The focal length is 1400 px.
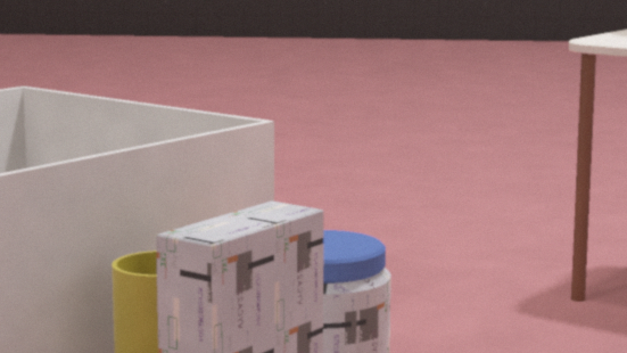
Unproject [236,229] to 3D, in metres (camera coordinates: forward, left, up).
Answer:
(0.727, 0.040, -0.027)

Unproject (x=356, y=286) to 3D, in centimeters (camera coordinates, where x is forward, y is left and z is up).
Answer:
(84.6, -2.6, -6.7)

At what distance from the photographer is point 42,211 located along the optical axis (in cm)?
94.0

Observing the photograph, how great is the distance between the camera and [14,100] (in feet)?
4.221

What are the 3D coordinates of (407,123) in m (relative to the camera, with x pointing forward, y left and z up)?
(2.120, -0.144, 0.080)

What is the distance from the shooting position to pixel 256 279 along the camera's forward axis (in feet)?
2.396

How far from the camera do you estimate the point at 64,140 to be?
1.269 meters

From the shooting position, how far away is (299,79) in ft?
8.504

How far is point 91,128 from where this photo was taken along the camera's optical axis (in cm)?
124.4

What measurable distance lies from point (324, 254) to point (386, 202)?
0.750m

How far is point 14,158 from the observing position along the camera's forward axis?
129.5cm

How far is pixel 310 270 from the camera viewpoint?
769mm

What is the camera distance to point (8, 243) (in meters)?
0.921
